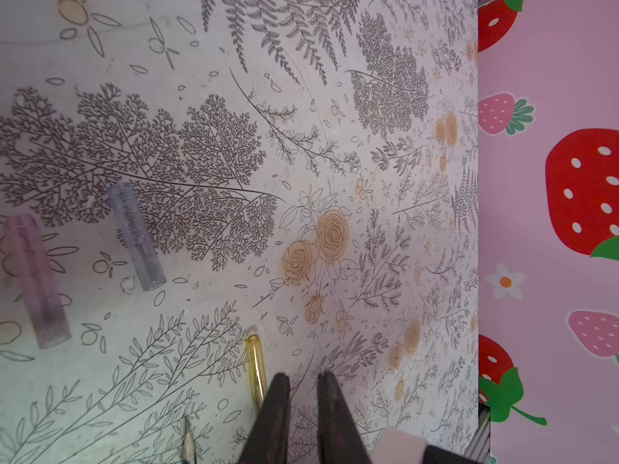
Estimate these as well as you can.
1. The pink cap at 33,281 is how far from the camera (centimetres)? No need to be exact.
11 centimetres
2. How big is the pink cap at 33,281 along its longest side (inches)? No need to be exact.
2 inches
